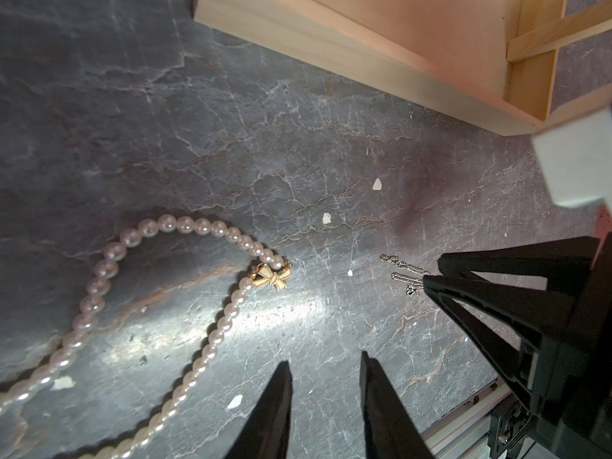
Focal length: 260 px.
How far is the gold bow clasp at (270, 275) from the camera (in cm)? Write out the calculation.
Actual size ≈ 2.3 cm
Endpoints: (250, 274), (290, 276)
Size in pixels = √((290 - 250)² + (276 - 274)²) = 40 px
Distance from the camera = focal length · actual size / size in pixels = 260 · 2.3 / 40 = 14.9 cm
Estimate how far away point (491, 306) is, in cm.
12.9
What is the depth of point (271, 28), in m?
0.119
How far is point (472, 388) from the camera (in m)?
0.319
